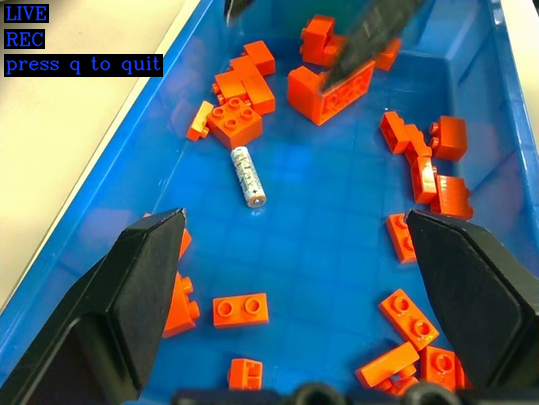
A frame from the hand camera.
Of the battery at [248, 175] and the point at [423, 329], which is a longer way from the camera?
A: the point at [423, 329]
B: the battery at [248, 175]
B

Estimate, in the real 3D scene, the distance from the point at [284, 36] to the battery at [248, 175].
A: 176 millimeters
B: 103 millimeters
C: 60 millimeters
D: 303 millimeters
A

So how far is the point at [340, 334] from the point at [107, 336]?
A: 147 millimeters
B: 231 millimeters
A

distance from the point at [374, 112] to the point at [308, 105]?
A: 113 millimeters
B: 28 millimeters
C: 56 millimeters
C

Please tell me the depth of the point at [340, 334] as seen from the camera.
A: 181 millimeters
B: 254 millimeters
A

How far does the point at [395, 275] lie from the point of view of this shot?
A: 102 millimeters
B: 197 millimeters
B

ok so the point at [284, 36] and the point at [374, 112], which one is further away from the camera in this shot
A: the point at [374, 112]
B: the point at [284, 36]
B

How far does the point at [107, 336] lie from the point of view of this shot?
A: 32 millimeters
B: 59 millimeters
B

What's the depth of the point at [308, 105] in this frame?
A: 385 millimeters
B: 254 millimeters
B

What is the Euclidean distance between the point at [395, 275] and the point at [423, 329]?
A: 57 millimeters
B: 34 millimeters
B

